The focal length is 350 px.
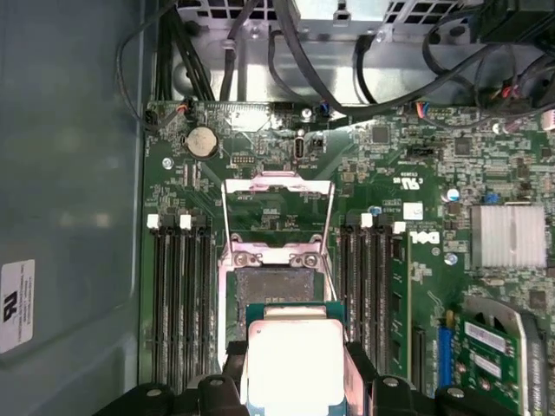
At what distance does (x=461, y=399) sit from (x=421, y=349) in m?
0.137

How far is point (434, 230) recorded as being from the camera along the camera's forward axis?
0.236m

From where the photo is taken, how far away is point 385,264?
0.229 m

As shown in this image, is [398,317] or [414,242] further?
[414,242]

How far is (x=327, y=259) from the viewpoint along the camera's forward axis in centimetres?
23.1

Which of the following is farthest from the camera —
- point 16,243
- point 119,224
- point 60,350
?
point 119,224

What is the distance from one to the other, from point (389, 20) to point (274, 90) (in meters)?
0.096

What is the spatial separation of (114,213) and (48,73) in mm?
83

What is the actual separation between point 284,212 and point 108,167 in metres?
0.111

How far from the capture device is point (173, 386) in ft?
0.737

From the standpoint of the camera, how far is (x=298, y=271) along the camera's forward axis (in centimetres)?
22.8

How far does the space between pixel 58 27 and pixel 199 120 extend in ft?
0.332

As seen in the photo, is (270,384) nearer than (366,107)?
Yes

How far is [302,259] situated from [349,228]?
0.120ft

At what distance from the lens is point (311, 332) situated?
14.9 cm

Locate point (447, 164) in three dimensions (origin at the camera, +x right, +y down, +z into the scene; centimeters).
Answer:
(12.0, -3.3, 23.9)

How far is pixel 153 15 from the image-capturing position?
21.6 cm

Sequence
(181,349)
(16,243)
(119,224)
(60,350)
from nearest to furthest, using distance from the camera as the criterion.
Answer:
1. (16,243)
2. (60,350)
3. (119,224)
4. (181,349)

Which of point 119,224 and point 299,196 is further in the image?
point 299,196

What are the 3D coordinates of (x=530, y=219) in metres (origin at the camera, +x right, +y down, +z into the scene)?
(0.170, 0.005, 0.228)

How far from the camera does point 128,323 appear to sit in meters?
0.219

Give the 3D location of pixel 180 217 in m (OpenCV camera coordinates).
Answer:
(-0.061, 0.004, 0.221)

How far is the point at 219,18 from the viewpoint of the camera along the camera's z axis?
0.246 m
